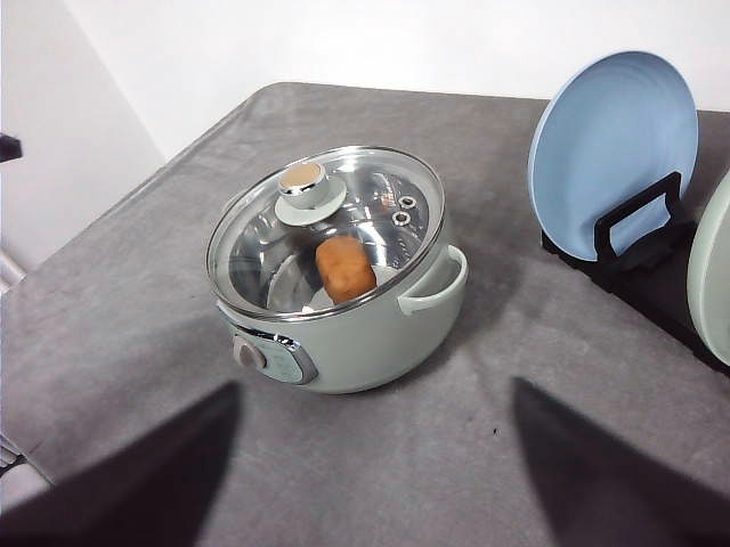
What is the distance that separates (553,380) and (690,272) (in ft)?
0.512

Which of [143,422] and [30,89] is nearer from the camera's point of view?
[143,422]

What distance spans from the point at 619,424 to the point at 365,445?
8.66 inches

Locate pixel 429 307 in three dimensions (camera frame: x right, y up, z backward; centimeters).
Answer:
(4.5, -2.9, -42.6)

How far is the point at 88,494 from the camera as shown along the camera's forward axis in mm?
76

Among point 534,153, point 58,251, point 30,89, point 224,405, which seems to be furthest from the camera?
point 30,89

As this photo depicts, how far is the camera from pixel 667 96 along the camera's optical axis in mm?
509

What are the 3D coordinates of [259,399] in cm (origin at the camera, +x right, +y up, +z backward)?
(-12.2, -13.4, -54.5)

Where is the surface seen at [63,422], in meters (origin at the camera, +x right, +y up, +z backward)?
(-0.357, -0.172, -0.594)

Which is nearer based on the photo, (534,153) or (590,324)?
(534,153)

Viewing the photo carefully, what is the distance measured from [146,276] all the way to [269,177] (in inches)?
12.27

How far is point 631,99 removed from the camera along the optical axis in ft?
1.670

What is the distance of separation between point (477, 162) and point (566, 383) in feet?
1.211

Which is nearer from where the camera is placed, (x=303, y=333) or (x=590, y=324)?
(x=303, y=333)

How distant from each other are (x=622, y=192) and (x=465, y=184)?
0.712 feet

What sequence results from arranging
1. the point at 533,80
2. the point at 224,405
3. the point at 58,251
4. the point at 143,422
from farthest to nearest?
the point at 58,251, the point at 533,80, the point at 143,422, the point at 224,405

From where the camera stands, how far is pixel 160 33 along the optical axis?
1.212m

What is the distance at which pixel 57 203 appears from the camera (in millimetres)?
1457

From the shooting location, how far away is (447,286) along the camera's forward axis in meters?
0.453

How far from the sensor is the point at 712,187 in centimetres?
58.9

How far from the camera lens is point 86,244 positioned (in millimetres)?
845

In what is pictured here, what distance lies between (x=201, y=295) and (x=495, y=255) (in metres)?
0.384

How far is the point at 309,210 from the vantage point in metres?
0.466
